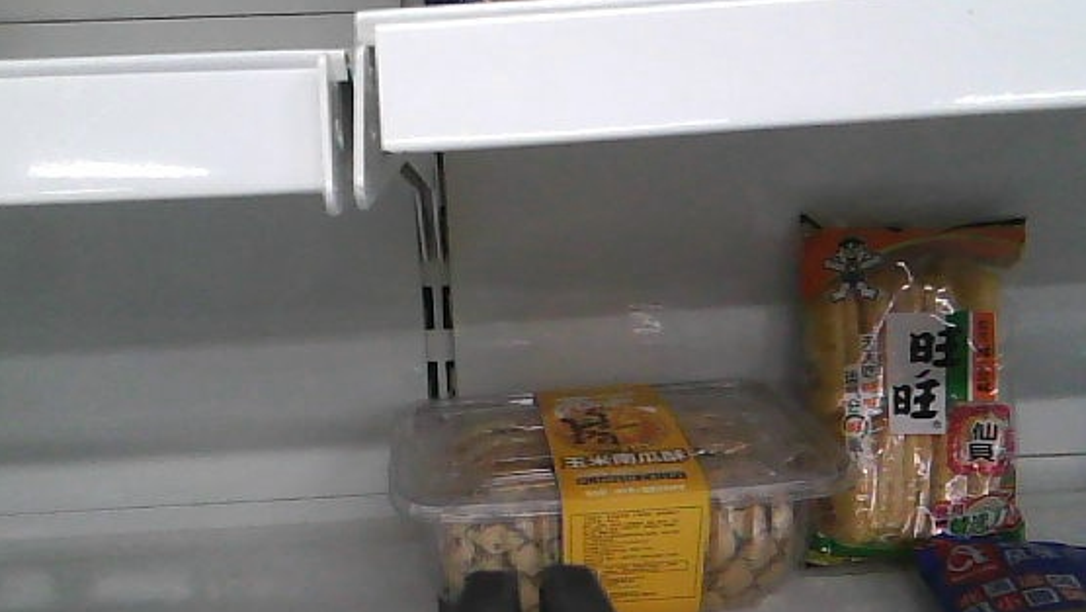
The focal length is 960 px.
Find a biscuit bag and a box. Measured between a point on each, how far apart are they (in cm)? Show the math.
Biscuit bag: at (899, 302), depth ≈ 55.5 cm
Box: at (473, 464), depth ≈ 51.7 cm
Gap across the image ≈ 25.8 cm
Depth gap = 55.5 − 51.7 = 3.8 cm
Distance = √(gap across the image² + depth gap²) = √(25.8² + 3.8²) = 26.1 cm
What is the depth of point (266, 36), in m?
0.54
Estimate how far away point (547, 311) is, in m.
0.60
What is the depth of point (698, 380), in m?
0.62
